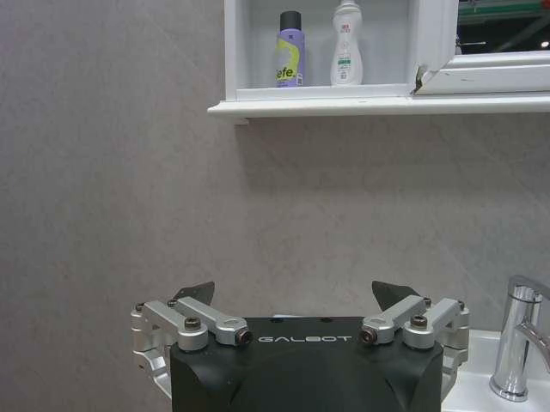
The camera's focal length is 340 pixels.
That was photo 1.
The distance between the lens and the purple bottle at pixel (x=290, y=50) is 0.528 m.
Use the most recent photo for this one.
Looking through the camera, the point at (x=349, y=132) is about 0.585 m away.
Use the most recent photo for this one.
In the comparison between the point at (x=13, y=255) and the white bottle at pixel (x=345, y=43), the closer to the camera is the white bottle at pixel (x=345, y=43).
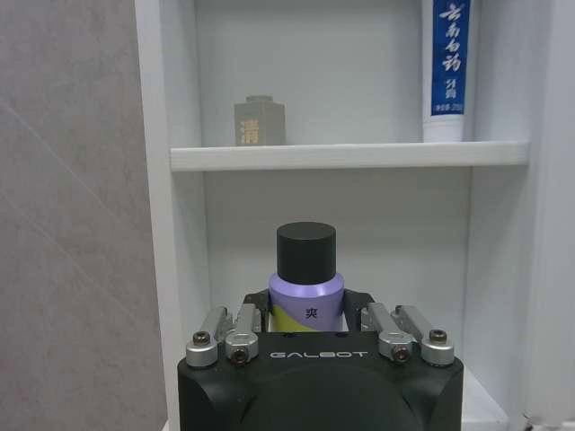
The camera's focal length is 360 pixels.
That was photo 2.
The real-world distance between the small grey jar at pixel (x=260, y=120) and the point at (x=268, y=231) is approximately 0.119 m.
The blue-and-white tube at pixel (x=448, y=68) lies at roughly 0.289 m from the camera.
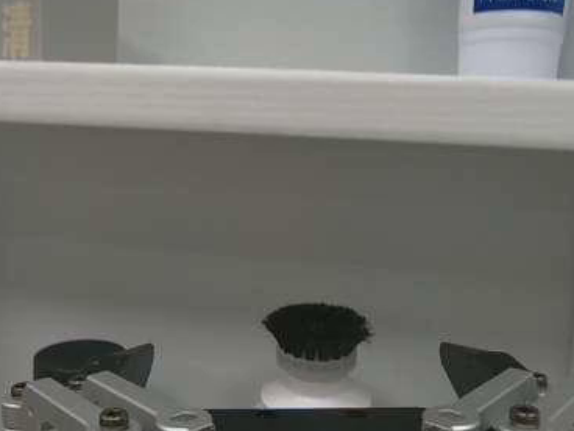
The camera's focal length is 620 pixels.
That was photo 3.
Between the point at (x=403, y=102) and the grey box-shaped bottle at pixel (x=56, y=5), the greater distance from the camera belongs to the grey box-shaped bottle at pixel (x=56, y=5).
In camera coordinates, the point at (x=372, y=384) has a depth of 0.263 m.
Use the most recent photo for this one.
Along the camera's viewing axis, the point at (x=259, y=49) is 0.252 m out.
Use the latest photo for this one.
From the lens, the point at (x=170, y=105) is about 0.167 m away.
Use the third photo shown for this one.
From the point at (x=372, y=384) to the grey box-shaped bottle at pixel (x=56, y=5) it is 0.194 m.
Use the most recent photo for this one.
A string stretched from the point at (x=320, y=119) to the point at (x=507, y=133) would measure 0.048 m.
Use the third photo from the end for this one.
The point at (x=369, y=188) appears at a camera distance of 0.592 m.
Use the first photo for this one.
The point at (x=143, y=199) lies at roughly 0.676 m from the camera.
